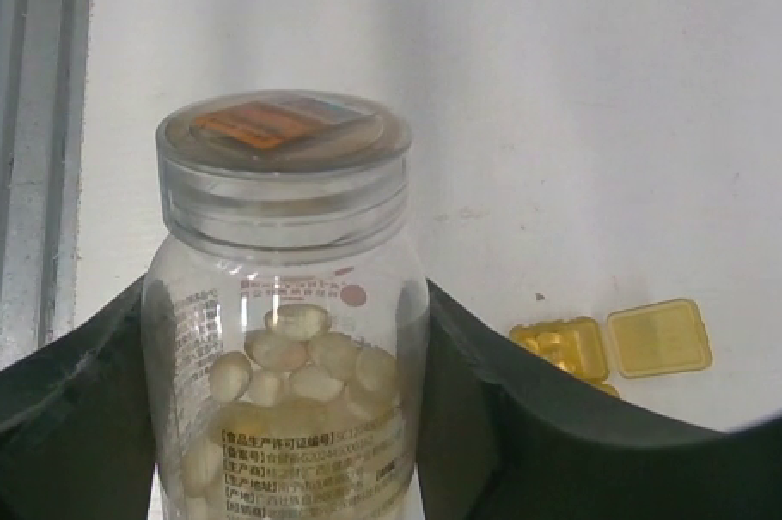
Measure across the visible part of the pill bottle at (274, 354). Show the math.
True size ≈ 4.7 cm
Edges: (145, 354), (423, 354)
Apparent size = 423 - 145 = 278 px
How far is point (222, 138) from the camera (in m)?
0.10
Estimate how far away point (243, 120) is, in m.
0.10
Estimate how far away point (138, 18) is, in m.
0.39
